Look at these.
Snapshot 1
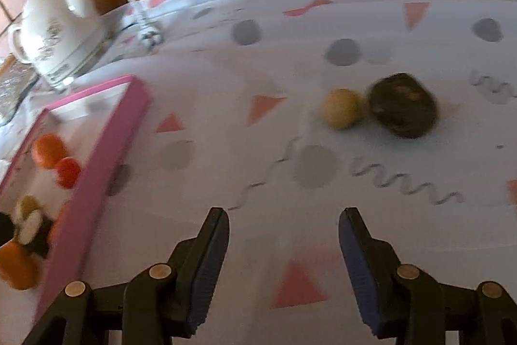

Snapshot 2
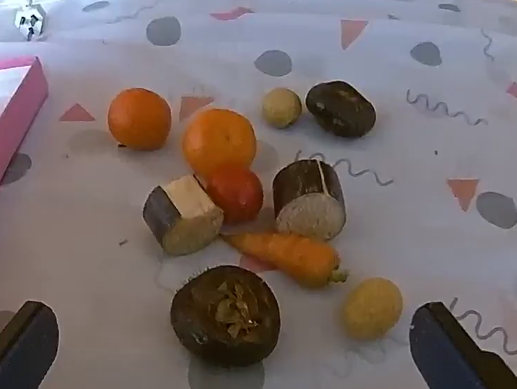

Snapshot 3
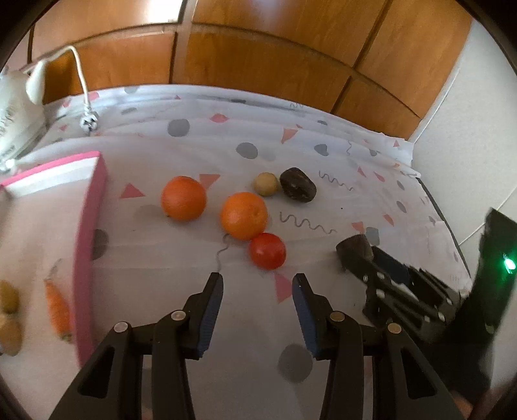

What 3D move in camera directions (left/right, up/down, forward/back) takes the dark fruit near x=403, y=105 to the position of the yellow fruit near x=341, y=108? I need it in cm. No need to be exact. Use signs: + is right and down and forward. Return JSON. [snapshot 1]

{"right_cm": -3, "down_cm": 0, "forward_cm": 2}

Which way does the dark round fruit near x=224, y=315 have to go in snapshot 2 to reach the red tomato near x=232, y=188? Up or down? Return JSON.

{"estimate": "up"}

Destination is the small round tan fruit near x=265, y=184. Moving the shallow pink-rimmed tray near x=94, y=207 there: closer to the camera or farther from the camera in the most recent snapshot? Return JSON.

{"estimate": "farther"}

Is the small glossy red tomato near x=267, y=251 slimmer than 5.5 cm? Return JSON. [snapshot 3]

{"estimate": true}

